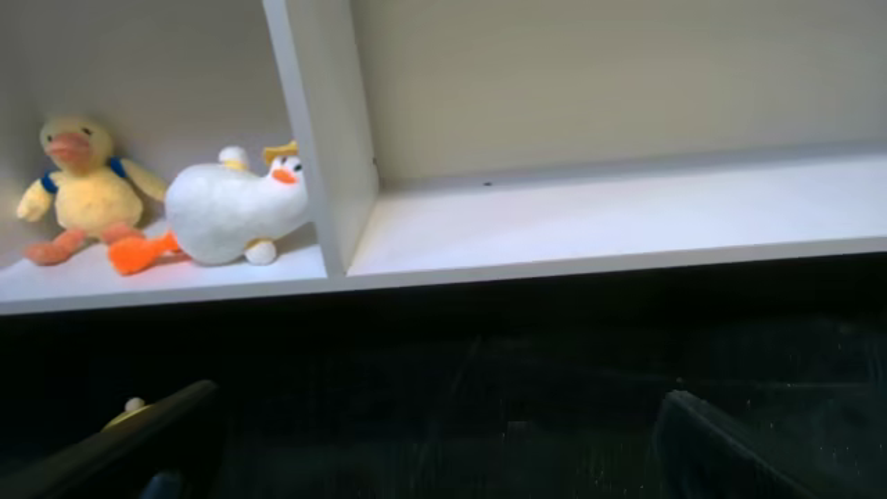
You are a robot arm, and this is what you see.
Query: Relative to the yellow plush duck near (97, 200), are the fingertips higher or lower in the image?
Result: lower
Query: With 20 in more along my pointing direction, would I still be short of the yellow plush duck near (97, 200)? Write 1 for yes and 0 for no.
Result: 0
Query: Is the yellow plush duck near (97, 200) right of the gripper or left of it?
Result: left
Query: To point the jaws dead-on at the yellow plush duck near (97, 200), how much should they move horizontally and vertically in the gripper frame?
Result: left: 12.3 in, then down: 2.9 in
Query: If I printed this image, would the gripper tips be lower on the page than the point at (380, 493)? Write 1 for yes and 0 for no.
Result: 0
